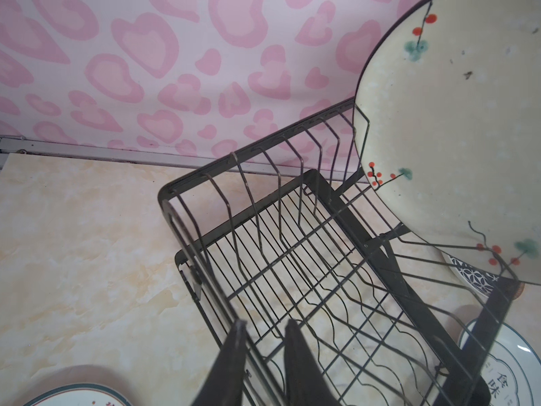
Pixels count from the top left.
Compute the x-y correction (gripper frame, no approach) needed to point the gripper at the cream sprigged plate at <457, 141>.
14.9 centimetres right and 4.9 centimetres up

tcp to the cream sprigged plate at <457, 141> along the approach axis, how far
11.4 centimetres

